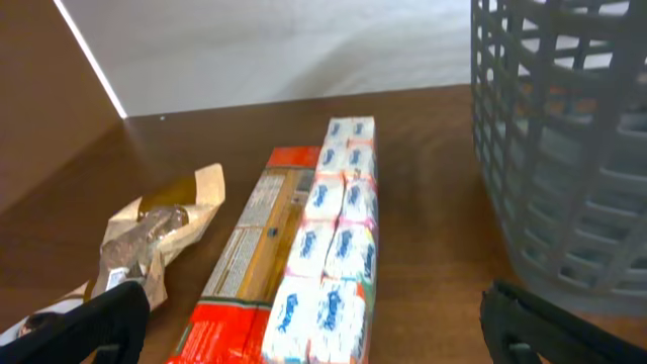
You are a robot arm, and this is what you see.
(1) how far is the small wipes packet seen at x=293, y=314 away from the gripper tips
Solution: About 106 mm
